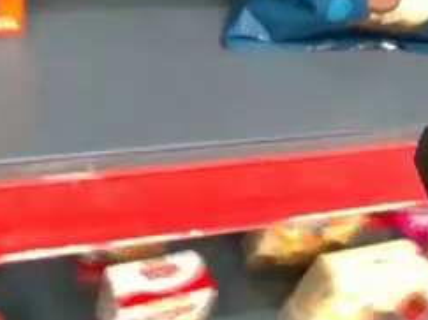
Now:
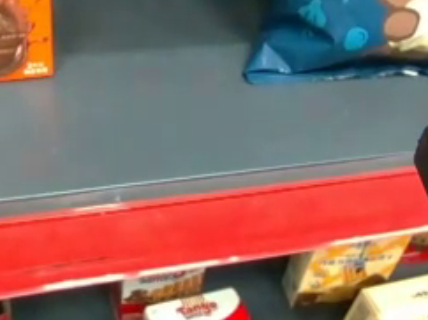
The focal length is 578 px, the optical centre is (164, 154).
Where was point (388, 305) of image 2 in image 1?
[345, 271]
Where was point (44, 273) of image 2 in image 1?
[12, 243]
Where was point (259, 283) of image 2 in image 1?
[217, 242]
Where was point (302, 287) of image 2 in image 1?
[261, 250]
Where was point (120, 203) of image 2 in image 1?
[93, 172]
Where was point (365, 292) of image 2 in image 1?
[323, 258]
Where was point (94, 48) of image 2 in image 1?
[66, 2]
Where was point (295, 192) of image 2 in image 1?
[270, 166]
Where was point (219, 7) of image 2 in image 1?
out of view
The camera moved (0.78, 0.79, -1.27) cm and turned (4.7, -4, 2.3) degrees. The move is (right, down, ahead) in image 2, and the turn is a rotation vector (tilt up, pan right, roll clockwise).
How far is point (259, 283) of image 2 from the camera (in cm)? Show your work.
In image 1: (217, 242)
Lens distortion: small
Without the rotation = (217, 242) rotated by (-4.7, 4, -2.3) degrees = (264, 289)
Shift in y = 289 - 283 = 6 px, too small to triangulate
Depth by eye ≈ 76.8 cm
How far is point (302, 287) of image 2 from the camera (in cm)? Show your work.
In image 1: (261, 250)
Lens distortion: small
Without the rotation = (261, 250) rotated by (-4.7, 4, -2.3) degrees = (310, 296)
Shift in y = 296 - 287 = 9 px, too small to triangulate
Depth by eye ≈ 73.8 cm
